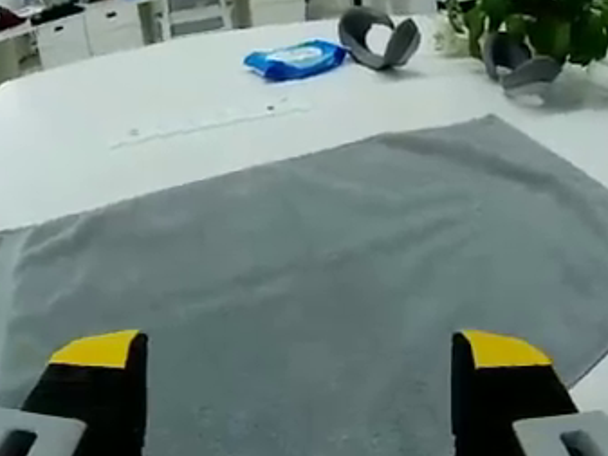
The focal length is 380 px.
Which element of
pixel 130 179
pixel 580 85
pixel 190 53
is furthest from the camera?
pixel 190 53

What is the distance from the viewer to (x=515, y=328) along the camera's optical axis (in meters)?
0.236

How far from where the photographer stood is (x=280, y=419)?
0.204 m

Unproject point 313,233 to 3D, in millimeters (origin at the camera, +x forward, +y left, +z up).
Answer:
(325, -7, -5)

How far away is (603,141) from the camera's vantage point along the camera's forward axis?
43.1 centimetres

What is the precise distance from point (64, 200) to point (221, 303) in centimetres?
24.6

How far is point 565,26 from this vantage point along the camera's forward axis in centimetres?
45.9

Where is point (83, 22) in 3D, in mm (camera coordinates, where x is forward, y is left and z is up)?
(2039, 1554, 1344)

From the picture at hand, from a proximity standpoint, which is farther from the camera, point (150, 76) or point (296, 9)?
point (296, 9)

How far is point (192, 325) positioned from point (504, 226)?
0.907 ft

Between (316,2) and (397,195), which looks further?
(316,2)

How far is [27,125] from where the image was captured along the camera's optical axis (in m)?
0.546

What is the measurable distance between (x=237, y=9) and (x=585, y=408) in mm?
2914

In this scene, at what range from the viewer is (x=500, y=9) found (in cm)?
54.2

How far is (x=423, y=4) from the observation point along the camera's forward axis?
257.2cm

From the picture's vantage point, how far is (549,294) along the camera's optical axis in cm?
25.4

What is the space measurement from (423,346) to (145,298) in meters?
0.202

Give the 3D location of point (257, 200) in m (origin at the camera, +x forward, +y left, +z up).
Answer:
(0.362, 0.045, 0.025)

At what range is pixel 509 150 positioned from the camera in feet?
1.370

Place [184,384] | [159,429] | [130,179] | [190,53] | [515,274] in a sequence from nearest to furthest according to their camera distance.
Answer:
[159,429] → [184,384] → [515,274] → [130,179] → [190,53]

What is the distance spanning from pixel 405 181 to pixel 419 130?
0.120 metres

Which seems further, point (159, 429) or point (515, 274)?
point (515, 274)

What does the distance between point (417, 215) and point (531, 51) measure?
1.628ft
